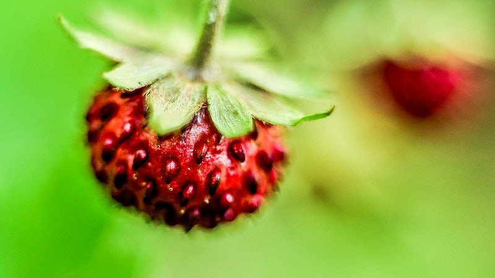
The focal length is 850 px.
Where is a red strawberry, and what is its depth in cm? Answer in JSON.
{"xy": [181, 162], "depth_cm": 5.2}
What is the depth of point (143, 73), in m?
0.053
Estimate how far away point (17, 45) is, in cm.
7.0
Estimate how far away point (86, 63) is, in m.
0.074
